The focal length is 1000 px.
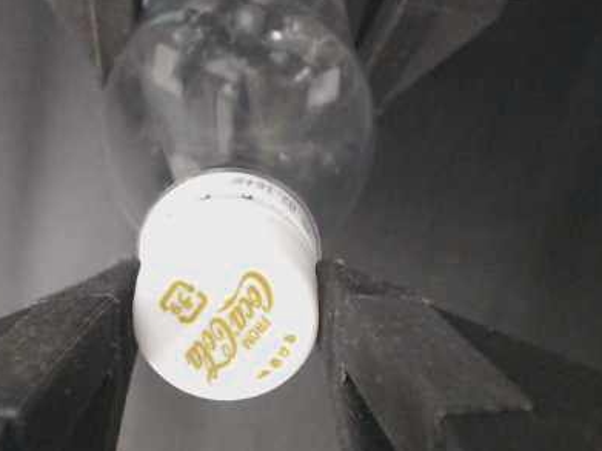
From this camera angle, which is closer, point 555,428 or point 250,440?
point 555,428

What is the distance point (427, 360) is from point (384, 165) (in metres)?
0.259

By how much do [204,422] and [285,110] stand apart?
226 millimetres

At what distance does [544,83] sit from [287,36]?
0.522ft

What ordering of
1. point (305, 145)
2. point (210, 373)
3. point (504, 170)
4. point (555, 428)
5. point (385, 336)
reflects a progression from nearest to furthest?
point (555, 428) < point (385, 336) < point (210, 373) < point (305, 145) < point (504, 170)

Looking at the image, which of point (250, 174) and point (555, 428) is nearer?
point (555, 428)

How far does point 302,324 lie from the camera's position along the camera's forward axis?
15.3 cm

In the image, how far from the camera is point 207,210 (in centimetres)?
15.4

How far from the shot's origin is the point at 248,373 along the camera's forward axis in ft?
0.515

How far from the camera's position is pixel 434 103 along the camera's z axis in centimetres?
35.1

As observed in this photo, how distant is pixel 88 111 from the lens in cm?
35.4

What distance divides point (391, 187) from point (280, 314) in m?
0.216

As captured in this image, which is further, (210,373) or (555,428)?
(210,373)

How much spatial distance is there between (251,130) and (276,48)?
20mm

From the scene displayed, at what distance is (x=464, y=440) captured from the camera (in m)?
0.088

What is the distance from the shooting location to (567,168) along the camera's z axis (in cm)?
36.0

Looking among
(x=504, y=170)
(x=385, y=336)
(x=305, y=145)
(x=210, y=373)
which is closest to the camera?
(x=385, y=336)

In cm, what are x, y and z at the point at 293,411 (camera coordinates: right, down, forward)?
(-0.3, 7.5, 40.2)

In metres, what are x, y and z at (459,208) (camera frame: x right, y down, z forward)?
(0.057, -0.006, 0.366)

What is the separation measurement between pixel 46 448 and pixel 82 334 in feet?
0.054

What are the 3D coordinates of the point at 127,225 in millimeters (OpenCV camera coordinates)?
(-65, 0, 371)

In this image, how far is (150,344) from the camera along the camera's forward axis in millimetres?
154

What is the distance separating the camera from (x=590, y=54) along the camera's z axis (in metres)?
0.344
